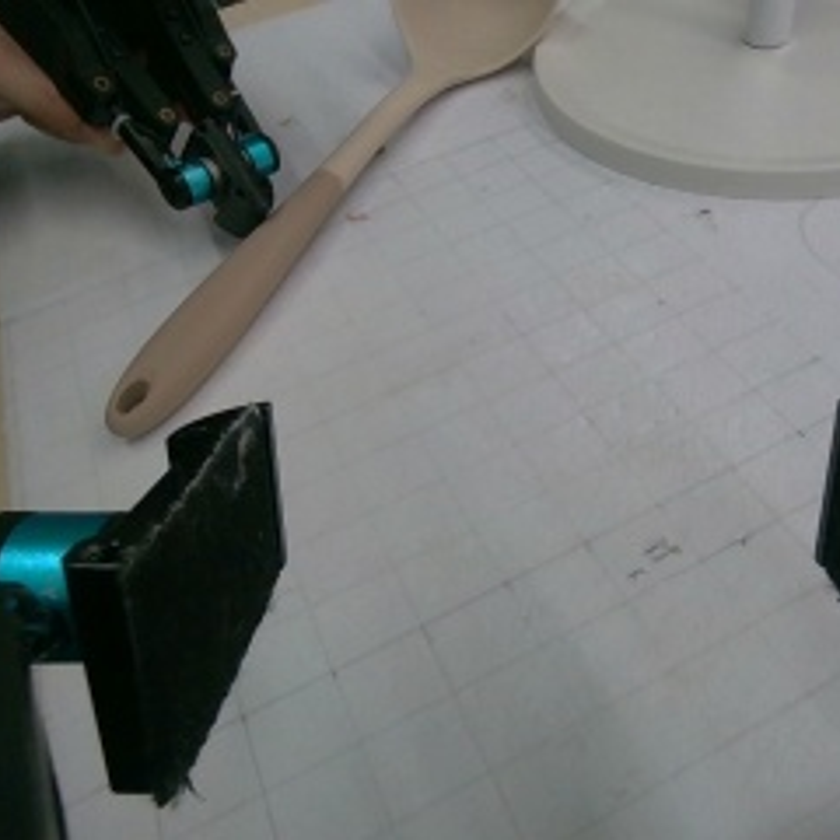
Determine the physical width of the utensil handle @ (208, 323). ~2.3 cm.
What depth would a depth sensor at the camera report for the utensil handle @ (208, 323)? ~26.1 cm.
